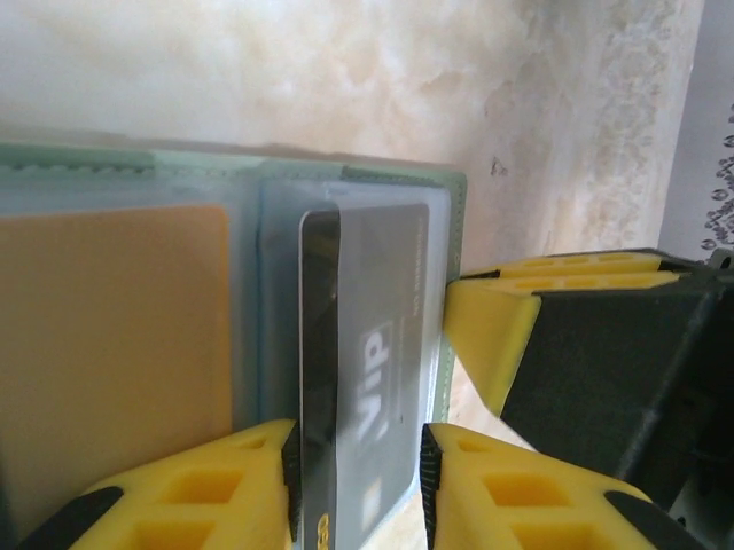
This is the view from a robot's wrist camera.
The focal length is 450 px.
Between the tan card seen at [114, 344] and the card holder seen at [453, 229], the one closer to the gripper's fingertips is the tan card.
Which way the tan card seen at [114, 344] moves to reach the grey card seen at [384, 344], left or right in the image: right.
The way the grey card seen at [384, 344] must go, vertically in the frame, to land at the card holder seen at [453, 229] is up.
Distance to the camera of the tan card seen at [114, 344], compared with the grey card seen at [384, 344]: closer.
